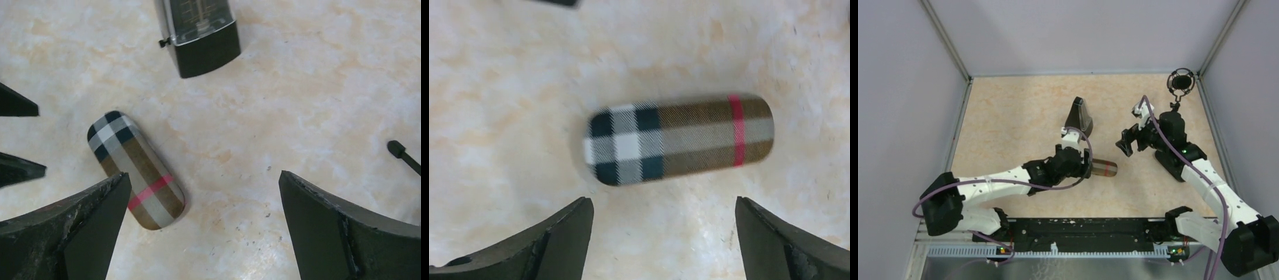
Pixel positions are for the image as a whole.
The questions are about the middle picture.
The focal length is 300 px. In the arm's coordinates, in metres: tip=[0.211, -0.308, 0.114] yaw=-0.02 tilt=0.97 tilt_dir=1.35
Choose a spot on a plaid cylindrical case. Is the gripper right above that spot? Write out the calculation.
Plaid cylindrical case: at (679, 138)
Where the gripper would land: (626, 198)
Error right in the image ≈ 0.033 m
Error up in the image ≈ 0.046 m
Image right, in the arm's axes = (cos(yaw), sin(yaw)) = (cos(-0.02), sin(-0.02)) = (1.000, -0.020)
Image up, in the arm's axes = (-sin(yaw), cos(yaw)) = (0.020, 1.000)
Move = error right * image right + error up * image up = 0.033 * (1.000, -0.020) + 0.046 * (0.020, 1.000) = (0.034, 0.045) m
Goal = tip + move = (0.211, -0.308) + (0.034, 0.045) = (0.245, -0.263) m
Distance to move = sqrt(0.034^2 + 0.045^2) = 0.056 m
Lined up (within 0.02 m)? 0.056 >= 0.02, so no
